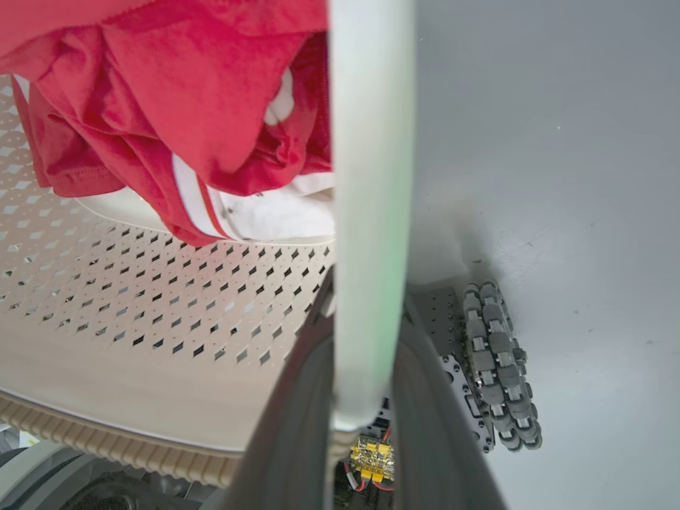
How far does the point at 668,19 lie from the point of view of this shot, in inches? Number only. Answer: 12.4
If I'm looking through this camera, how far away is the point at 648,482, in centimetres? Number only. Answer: 56.1
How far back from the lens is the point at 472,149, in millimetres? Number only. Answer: 420
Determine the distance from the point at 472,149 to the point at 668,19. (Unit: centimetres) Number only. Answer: 22.1
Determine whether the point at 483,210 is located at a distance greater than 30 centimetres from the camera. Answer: Yes
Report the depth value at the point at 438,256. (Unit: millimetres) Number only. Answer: 495
